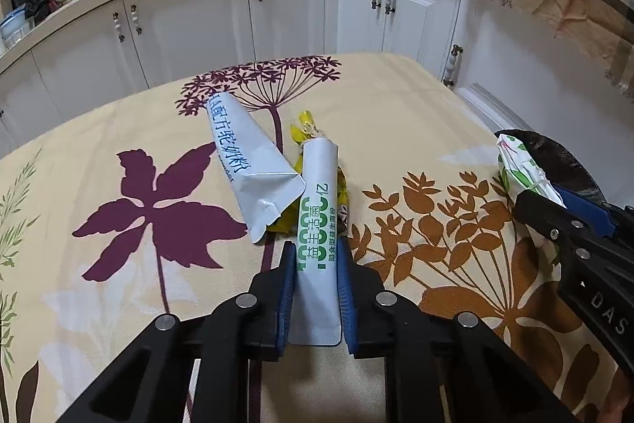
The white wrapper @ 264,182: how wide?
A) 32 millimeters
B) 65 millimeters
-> A)
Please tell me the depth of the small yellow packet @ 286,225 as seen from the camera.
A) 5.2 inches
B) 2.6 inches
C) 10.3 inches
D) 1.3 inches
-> A)
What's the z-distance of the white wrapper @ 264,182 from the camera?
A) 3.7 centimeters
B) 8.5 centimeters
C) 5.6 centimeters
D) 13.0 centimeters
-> D)
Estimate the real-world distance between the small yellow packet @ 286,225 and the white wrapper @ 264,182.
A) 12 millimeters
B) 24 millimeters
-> B)
